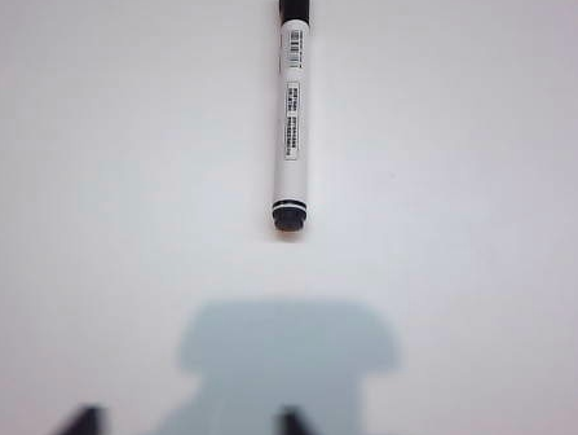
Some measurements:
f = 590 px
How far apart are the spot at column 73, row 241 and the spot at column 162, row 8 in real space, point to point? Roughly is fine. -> 0.15 meters
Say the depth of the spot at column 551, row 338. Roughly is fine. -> 0.24 meters
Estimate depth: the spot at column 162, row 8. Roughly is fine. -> 0.33 meters
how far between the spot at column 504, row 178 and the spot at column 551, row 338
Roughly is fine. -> 0.07 meters
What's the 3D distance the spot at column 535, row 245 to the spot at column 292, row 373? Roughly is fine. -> 0.12 meters
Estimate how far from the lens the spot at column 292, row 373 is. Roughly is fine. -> 0.24 meters
